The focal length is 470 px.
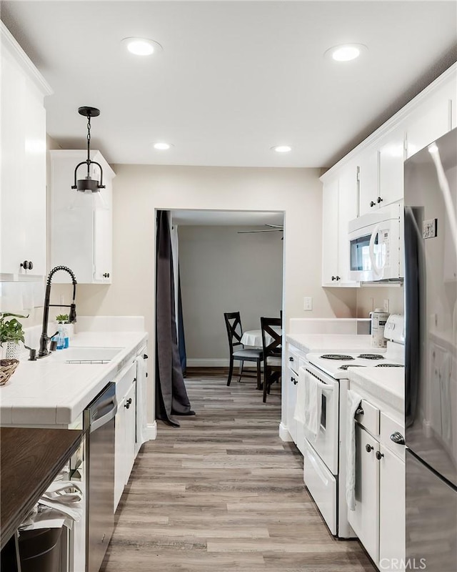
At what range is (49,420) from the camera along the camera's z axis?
69.6 inches

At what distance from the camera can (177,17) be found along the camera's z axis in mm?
1887

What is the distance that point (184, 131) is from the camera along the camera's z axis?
331cm

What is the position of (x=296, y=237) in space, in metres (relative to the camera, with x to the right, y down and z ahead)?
(0.62, -0.45, 4.30)

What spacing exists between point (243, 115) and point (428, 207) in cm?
185

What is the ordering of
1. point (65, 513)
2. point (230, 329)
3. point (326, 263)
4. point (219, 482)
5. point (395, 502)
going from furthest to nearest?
point (230, 329), point (326, 263), point (219, 482), point (395, 502), point (65, 513)

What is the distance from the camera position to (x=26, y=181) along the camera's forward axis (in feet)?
7.08

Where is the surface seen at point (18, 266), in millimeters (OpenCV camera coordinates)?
(-924, -86, 2068)

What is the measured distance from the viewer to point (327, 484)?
2680mm

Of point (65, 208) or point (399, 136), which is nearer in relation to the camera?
point (399, 136)

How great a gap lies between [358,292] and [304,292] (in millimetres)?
505

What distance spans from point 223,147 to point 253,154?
31 centimetres

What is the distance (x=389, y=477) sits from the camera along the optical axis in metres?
1.96

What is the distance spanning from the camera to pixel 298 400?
3221 mm

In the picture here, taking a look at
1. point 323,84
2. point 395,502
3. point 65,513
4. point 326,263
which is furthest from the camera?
point 326,263

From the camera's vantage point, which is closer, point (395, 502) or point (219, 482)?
point (395, 502)

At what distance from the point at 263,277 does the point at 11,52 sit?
628cm

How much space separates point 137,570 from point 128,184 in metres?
3.03

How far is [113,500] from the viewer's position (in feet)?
8.06

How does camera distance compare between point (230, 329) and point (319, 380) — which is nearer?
point (319, 380)

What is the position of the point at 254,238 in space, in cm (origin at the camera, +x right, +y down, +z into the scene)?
(44, -80, 796)

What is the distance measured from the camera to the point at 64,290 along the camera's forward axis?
12.7 feet

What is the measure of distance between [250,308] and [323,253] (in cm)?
376
